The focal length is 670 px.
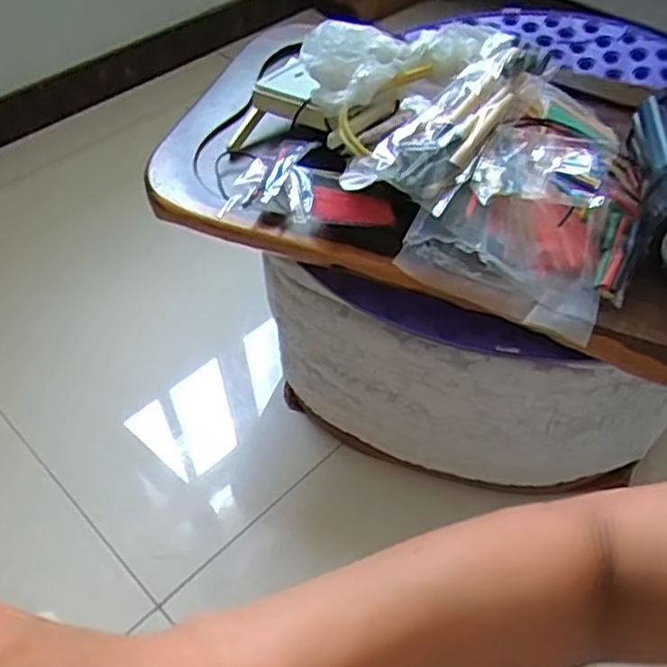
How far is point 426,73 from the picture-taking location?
2.080ft

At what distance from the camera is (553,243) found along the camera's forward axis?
0.559 metres

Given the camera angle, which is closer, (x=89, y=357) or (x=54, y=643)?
(x=54, y=643)

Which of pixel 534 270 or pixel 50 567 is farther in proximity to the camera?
pixel 50 567

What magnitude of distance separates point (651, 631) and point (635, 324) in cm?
31.1

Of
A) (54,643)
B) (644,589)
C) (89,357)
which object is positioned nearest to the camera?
(54,643)

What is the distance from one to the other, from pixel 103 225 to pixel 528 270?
4.429ft

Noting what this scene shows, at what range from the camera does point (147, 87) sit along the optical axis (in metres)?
1.359

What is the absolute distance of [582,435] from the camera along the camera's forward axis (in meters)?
0.674

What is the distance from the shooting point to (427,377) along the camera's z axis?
65.6 cm

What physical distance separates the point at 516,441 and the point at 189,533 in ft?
4.737

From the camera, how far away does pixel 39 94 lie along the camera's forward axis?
1209 mm

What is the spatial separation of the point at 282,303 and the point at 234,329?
1330 millimetres

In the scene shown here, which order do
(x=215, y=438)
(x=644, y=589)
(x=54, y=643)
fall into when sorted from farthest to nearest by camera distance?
(x=215, y=438)
(x=644, y=589)
(x=54, y=643)

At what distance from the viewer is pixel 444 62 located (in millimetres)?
636

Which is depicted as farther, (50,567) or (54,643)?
(50,567)

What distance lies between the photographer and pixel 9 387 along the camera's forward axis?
185.3 cm

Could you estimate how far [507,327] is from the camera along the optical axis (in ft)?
1.877

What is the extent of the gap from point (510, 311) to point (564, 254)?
0.070 m

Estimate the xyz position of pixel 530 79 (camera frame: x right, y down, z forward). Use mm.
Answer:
(189, -244, 649)

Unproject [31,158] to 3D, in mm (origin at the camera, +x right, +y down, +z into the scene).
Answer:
(-647, -376, 1447)

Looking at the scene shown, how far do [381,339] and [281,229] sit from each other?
0.141 m

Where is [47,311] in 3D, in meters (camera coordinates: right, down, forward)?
(-0.761, -0.059, 1.794)
